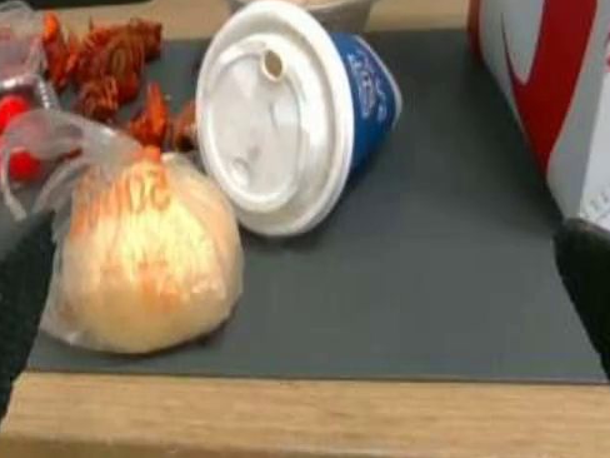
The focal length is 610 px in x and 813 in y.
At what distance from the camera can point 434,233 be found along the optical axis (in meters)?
0.326

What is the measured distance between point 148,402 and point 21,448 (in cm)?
5.1

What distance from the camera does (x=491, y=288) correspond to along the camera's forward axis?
290 millimetres

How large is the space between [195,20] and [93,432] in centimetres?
49.4

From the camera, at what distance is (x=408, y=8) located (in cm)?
66.0

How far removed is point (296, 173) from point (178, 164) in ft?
0.194

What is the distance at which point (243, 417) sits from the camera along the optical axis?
9.25 inches

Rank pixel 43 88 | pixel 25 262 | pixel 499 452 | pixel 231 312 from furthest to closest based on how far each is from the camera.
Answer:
1. pixel 43 88
2. pixel 231 312
3. pixel 499 452
4. pixel 25 262

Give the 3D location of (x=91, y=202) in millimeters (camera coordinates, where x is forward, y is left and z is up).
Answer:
(259, 94, 9)

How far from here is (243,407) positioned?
9.42 inches

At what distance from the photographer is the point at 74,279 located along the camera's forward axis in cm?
24.7

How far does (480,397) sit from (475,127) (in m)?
0.214

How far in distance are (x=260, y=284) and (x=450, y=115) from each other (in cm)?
20.8

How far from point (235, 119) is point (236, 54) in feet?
0.081

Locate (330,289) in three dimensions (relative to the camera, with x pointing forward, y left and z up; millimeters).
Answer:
(291, -12, -22)

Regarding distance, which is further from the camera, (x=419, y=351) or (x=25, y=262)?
(x=419, y=351)

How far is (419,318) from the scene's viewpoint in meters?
0.274

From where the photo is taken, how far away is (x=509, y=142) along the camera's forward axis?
1.330ft

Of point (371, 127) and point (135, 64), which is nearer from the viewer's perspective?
point (371, 127)

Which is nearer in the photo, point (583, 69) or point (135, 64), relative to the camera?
point (583, 69)

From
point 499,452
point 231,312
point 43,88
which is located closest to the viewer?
point 499,452

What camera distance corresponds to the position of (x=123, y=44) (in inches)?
19.46

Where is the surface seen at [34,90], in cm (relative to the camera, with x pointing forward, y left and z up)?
(42.8, 19.9, 7.6)
